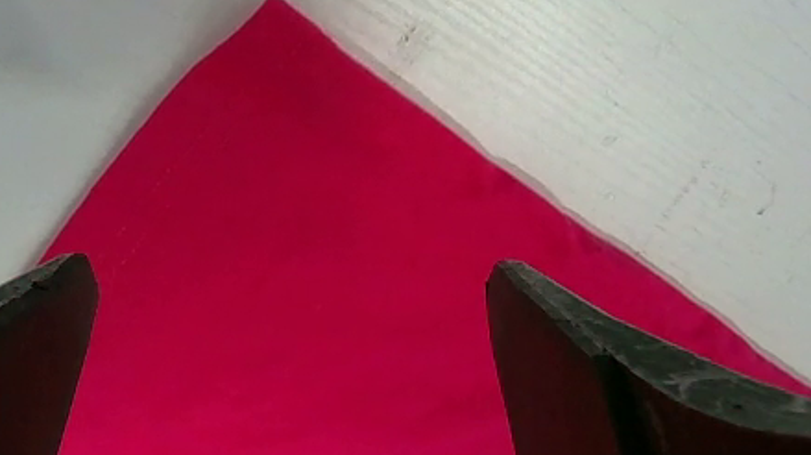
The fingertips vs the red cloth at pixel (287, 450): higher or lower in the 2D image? Higher.
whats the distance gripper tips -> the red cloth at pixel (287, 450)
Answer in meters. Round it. 0.13 m.
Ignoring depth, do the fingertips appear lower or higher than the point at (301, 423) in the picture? Higher.
